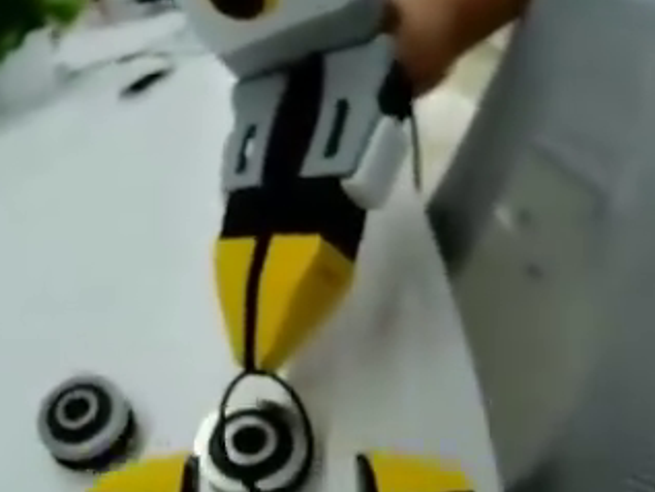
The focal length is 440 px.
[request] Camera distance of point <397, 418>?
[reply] 0.17 m
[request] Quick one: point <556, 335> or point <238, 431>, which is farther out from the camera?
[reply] Point <556, 335>
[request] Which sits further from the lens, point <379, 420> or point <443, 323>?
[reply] Point <443, 323>
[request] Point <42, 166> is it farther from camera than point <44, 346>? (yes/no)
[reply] Yes
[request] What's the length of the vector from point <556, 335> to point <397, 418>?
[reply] 0.09 m
